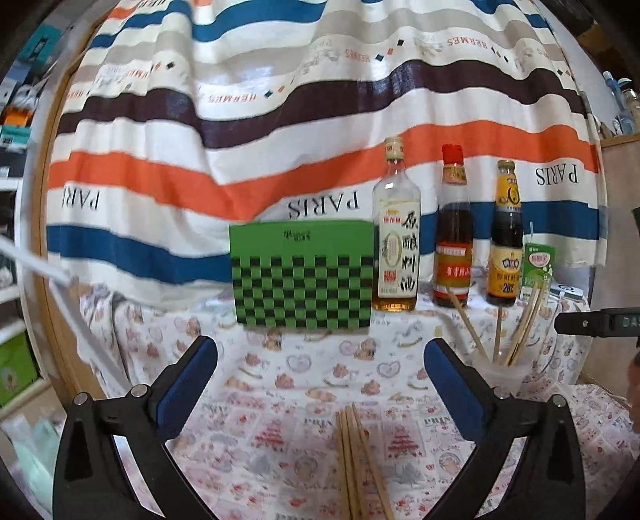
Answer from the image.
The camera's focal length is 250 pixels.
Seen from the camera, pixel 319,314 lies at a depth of 295 millimeters.
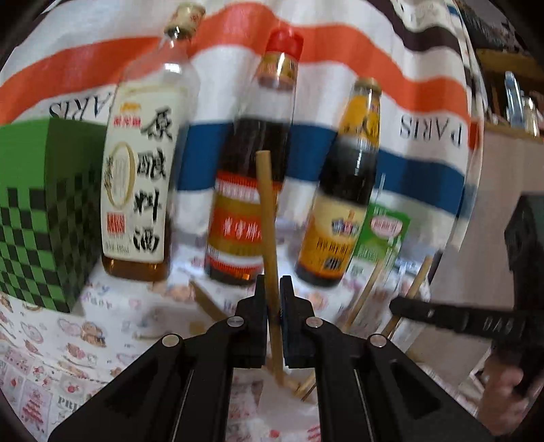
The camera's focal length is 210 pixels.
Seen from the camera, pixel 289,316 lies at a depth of 83 millimeters.
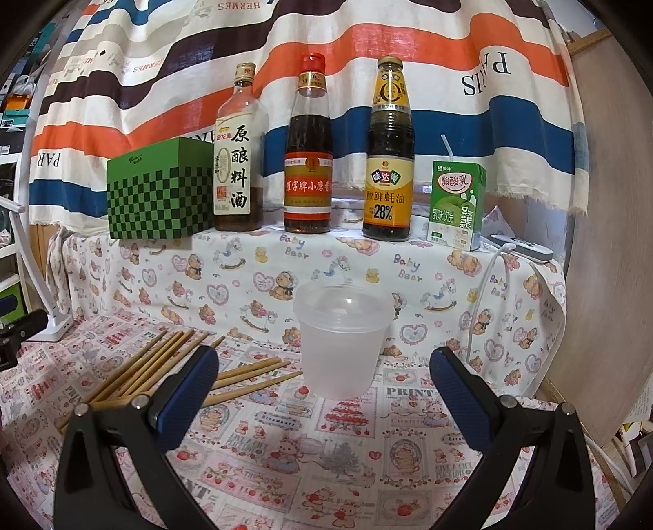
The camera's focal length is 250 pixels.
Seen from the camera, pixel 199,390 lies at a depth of 79 millimeters.
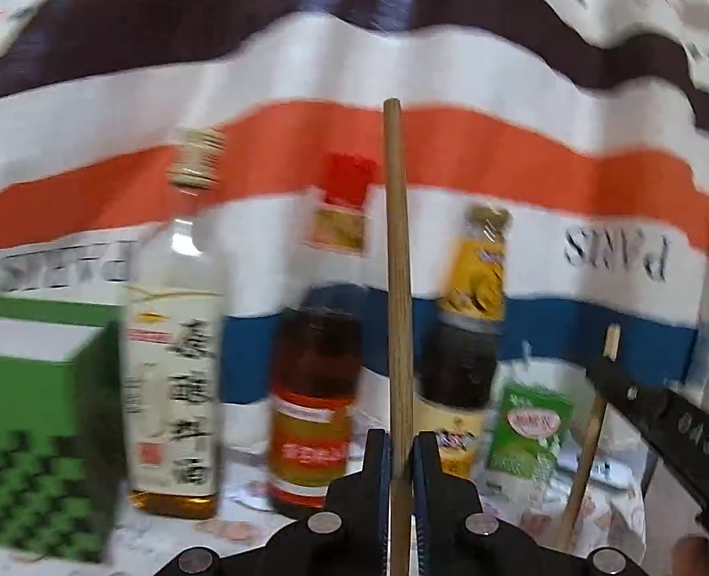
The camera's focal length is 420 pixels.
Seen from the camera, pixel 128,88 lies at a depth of 235 millimeters.
